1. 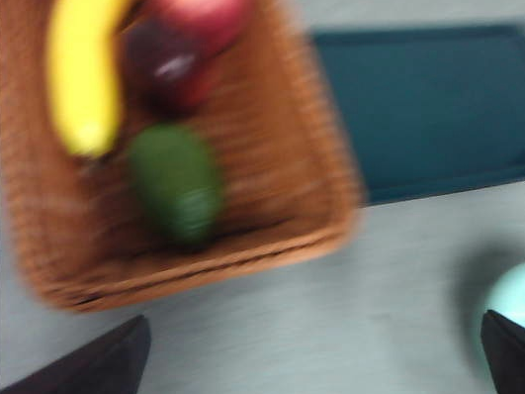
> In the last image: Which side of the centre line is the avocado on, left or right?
Left
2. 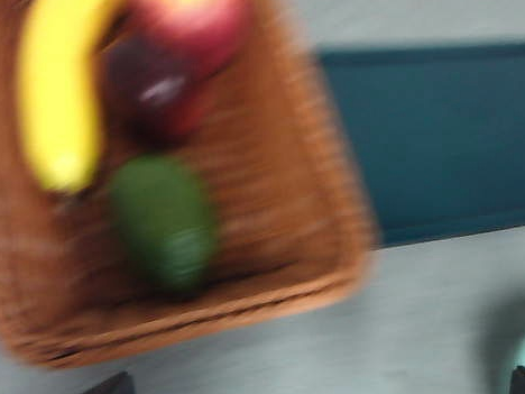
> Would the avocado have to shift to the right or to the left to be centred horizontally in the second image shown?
Right
